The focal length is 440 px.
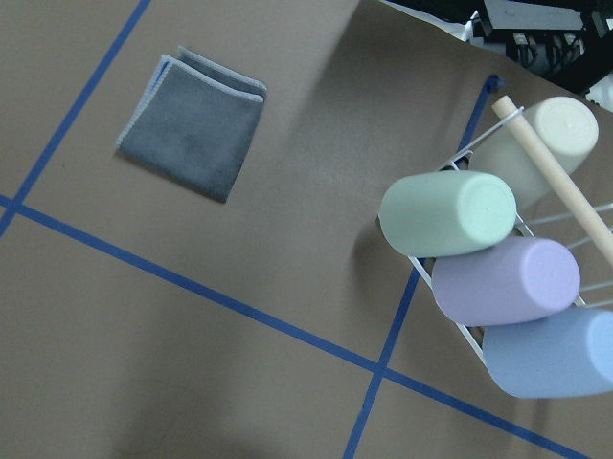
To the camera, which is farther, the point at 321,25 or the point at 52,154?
the point at 321,25

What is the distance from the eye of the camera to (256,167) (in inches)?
18.76

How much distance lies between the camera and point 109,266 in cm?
43.8

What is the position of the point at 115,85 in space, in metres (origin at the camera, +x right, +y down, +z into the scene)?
(-0.206, -0.153, 0.475)

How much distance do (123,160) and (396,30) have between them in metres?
0.35

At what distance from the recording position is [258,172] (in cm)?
47.6

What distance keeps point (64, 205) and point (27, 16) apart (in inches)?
8.61

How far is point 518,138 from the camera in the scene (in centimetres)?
36.3

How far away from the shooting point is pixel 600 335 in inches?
12.50

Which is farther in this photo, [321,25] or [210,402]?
[321,25]

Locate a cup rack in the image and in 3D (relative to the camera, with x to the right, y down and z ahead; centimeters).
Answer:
[470, 341], at (17.0, 11.9, 46.3)

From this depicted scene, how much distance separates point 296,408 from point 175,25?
1.422ft

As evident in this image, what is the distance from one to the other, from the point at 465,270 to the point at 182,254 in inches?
10.64

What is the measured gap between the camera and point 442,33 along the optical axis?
540 millimetres

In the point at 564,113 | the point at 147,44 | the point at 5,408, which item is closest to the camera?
the point at 564,113

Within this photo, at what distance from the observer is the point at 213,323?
440mm

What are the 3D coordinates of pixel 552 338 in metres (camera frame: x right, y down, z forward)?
(0.188, 0.086, 0.341)

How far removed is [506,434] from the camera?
0.45m
